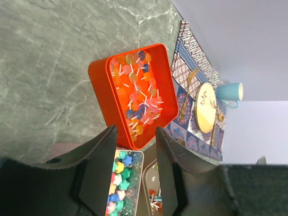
Work out how far the orange tray located at (100, 90) is from the camera's viewpoint.
Answer: 31.5 centimetres
Which is farther away in this picture, the point at (33, 125) or the point at (151, 23)?
Answer: the point at (151, 23)
Has the point at (78, 195) got more than 4 centimetres of space between it and the camera? (yes/no)
Answer: yes
Give the range difference of the point at (202, 66) relative to the point at (129, 191).
Answer: 34.0 centimetres
depth from camera for the point at (49, 74)
Answer: 26.9 centimetres
Work out how far the orange tray located at (100, 90) is from the point at (33, 125).
Answer: 11.8 centimetres
